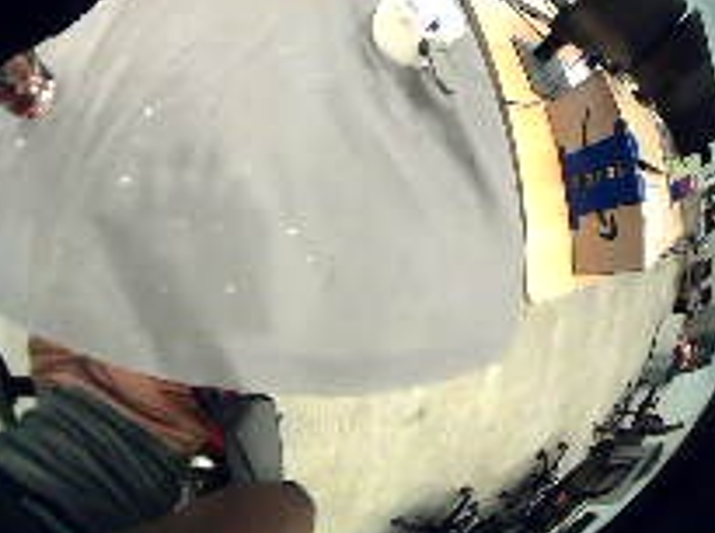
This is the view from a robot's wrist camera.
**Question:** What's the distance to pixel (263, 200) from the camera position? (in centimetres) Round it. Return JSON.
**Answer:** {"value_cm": 26}

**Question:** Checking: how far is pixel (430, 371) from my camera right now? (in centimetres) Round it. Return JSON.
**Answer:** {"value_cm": 34}

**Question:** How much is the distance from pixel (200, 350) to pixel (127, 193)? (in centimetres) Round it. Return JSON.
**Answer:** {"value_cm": 18}

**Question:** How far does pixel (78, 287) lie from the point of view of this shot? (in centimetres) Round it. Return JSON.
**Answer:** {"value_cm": 19}

